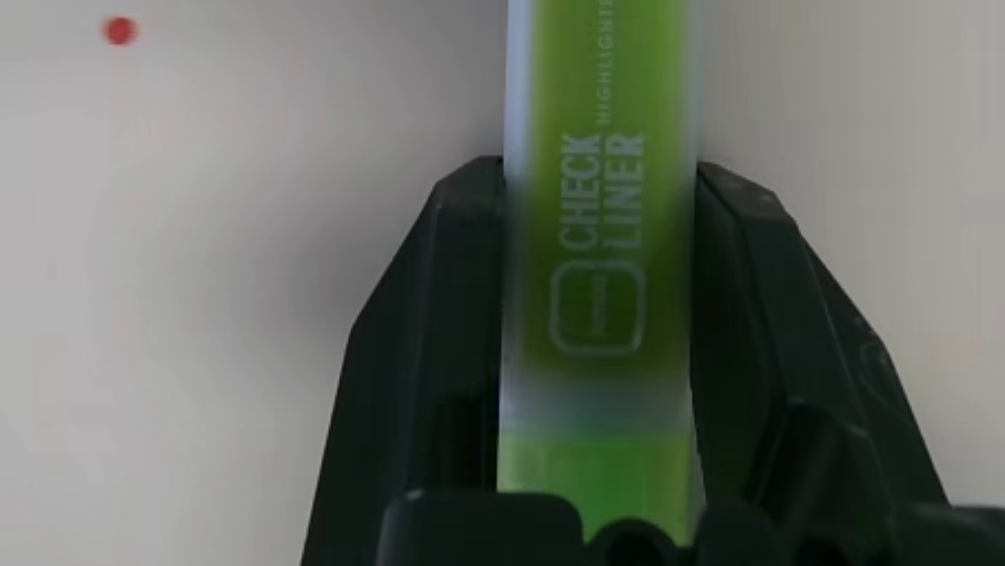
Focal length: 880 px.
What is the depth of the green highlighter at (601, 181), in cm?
10.9
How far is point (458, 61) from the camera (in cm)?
12.3
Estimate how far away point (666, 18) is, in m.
0.107
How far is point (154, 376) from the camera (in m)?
0.122
